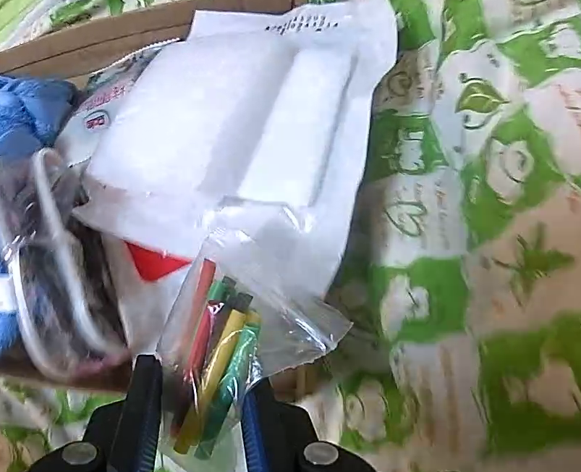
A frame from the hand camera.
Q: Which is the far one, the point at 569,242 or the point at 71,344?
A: point at 71,344
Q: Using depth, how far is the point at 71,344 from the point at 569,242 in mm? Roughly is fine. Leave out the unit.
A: 168
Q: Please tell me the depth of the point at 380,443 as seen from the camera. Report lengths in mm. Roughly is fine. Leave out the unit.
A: 150
